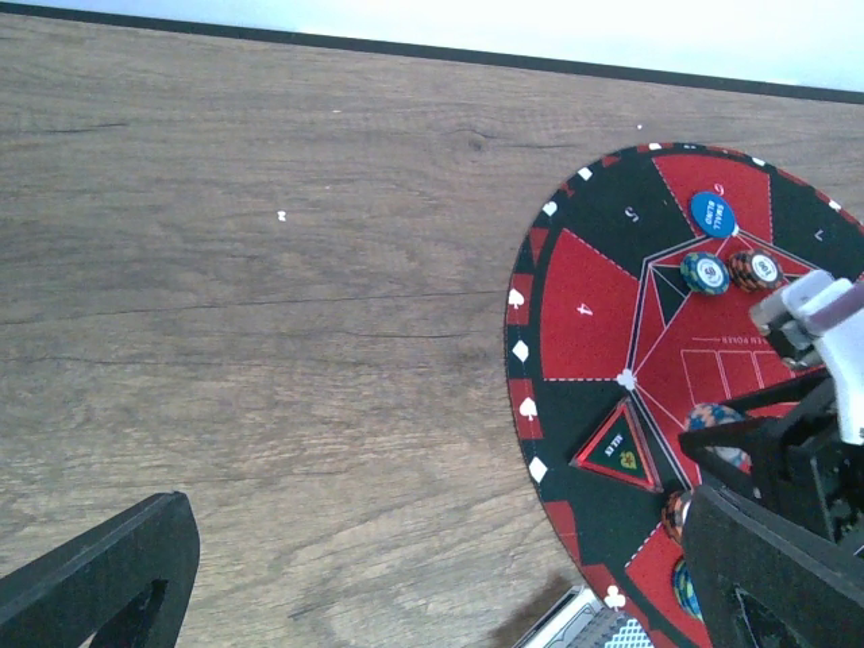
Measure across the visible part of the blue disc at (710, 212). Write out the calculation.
Real size ≈ 4.7 cm
Edge pixels: (694, 196), (730, 232)
Apparent size = √((730 − 694)² + (232 − 196)²) = 51 px
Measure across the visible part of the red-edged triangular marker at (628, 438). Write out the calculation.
Real size ≈ 4.9 cm
Edge pixels: (615, 478), (636, 416)
Apparent size = √((636 − 615)² + (478 − 416)²) = 65 px
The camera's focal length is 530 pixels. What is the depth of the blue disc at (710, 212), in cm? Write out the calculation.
Depth = focal length × real size ÷ apparent size = 530 × 4.7 ÷ 51 = 48.8 cm
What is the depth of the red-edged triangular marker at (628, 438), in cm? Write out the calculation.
Depth = focal length × real size ÷ apparent size = 530 × 4.9 ÷ 65 = 40.0 cm
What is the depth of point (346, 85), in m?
0.432
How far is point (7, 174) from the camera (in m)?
0.333
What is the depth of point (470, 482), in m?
0.343
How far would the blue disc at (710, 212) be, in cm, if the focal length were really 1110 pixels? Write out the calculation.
Depth = focal length × real size ÷ apparent size = 1110 × 4.7 ÷ 51 = 102.3 cm
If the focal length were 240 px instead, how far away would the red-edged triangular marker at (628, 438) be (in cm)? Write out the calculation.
Depth = focal length × real size ÷ apparent size = 240 × 4.9 ÷ 65 = 18.1 cm
